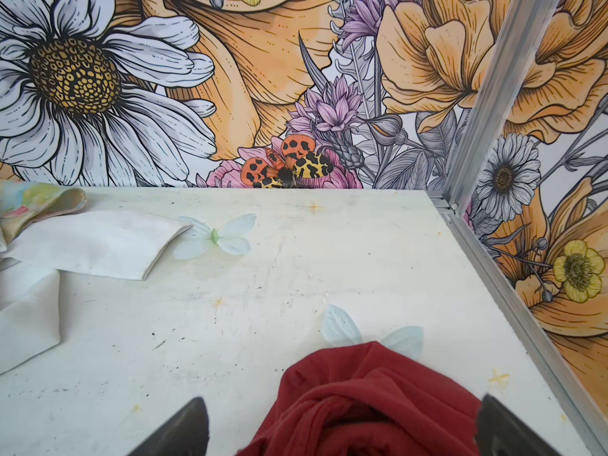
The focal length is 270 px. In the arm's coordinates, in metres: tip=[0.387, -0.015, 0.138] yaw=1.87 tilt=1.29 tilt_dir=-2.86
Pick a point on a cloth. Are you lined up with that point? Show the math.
Cloth: pixel (103, 243)
Going straight down, the gripper lands at: (332, 442)
Error right in the picture: about -0.257 m
Error up in the picture: about 0.199 m
Picture right, in the arm's axes = (cos(yaw), sin(yaw)) = (cos(1.87), sin(1.87)) = (-0.295, 0.956)
Picture up, in the arm's axes = (-sin(yaw), cos(yaw)) = (-0.956, -0.295)
Move = error right * picture right + error up * picture up = -0.257 * (-0.295, 0.956) + 0.199 * (-0.956, -0.295) = (-0.114, -0.304) m
Target = tip + move = (0.387, -0.015) + (-0.114, -0.304) = (0.273, -0.319) m
Distance to move = sqrt((-0.114)^2 + (-0.304)^2) = 0.325 m
Lined up (within 0.02 m)? 0.325 >= 0.02, so no
